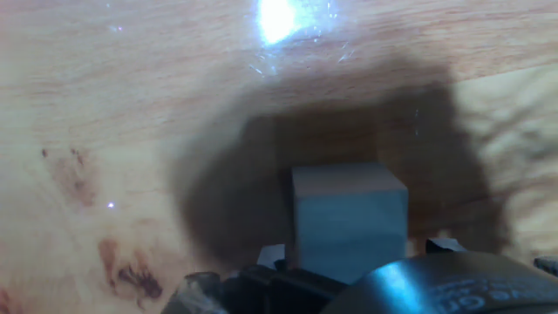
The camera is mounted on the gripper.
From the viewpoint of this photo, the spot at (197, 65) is 0.25 m away.
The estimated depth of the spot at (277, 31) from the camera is 0.24 m.
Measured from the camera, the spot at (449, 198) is 0.28 m away.
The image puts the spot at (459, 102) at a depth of 0.26 m.
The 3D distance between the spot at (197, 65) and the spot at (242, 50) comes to 0.03 m.
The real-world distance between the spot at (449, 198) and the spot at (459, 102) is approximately 0.07 m.
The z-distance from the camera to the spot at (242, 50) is 0.25 m.
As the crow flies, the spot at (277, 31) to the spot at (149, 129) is 0.10 m.
